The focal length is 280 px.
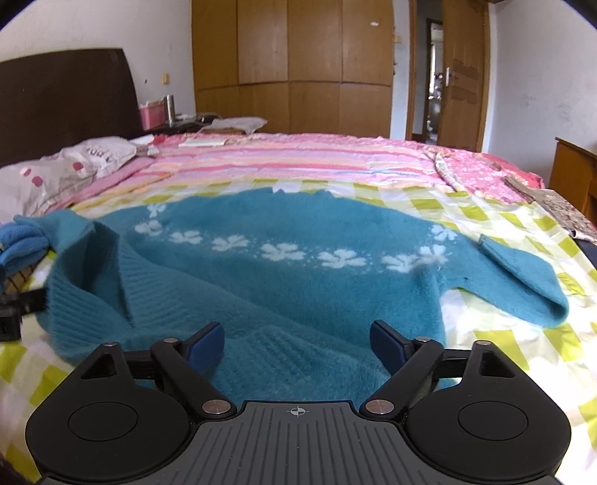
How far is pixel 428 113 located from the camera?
336.2 centimetres

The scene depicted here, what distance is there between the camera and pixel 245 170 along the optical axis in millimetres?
707

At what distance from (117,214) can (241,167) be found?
0.392 m

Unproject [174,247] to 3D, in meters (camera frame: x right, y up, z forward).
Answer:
(-0.165, 0.014, 0.342)

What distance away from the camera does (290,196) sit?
0.462 meters

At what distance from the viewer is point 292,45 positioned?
171.0cm

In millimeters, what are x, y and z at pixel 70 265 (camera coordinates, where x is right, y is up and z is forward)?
(-193, -7, 176)

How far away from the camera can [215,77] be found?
1914 millimetres

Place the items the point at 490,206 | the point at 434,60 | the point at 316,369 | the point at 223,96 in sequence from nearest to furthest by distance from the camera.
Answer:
the point at 316,369 < the point at 490,206 < the point at 223,96 < the point at 434,60

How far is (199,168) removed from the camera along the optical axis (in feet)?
2.531

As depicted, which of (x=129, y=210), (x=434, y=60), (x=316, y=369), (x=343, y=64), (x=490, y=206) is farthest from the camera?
(x=434, y=60)

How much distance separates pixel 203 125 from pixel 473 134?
2572 mm

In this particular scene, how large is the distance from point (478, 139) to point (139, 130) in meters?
3.085

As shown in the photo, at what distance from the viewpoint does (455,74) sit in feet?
5.771

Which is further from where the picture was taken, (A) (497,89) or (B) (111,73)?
(A) (497,89)

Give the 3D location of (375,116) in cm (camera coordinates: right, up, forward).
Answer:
(61.2, 114.7, 199.0)

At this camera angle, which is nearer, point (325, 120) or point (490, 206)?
point (490, 206)

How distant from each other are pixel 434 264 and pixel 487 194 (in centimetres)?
47.7

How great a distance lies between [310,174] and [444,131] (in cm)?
214.2

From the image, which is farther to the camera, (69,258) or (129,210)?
(129,210)

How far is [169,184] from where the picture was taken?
64.5 centimetres

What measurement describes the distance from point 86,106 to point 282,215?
4.009ft

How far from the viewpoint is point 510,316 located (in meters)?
0.241
